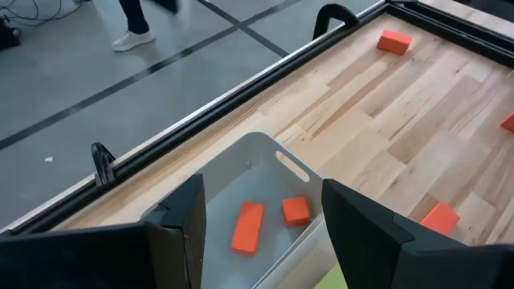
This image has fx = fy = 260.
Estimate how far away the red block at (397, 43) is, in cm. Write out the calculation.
True size: about 6.0 cm
Edge pixels: (381, 38), (408, 47)
Apparent size = sqrt((408 - 381)^2 + (47 - 38)^2) = 28 px
Depth = focal length * true size / apparent size = 260 * 6.0 / 28 = 55.7 cm
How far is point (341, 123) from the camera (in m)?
0.459
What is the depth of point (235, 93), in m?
0.480
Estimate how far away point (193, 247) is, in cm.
7.2
